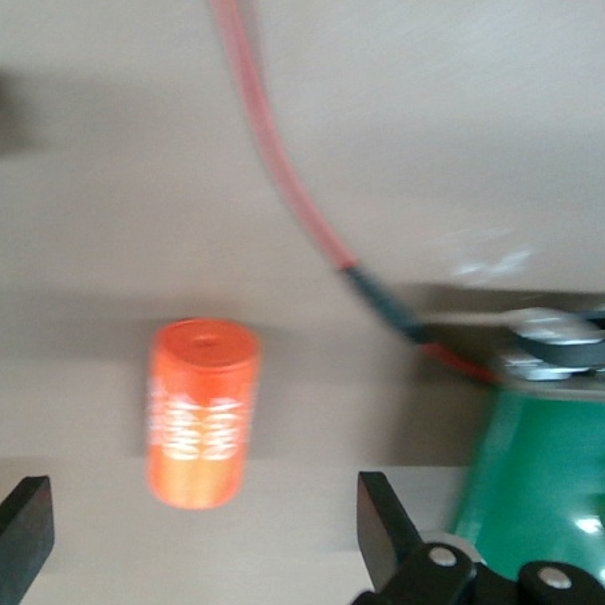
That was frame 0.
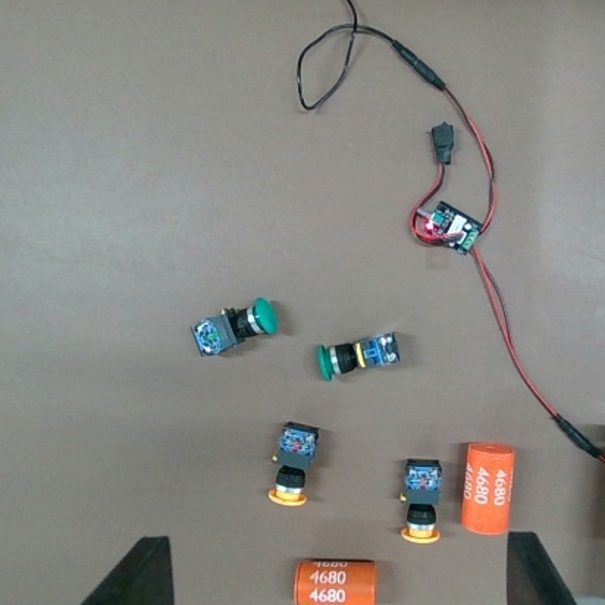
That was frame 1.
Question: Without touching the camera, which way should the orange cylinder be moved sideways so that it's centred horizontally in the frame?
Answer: left

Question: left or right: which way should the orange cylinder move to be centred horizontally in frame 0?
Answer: right

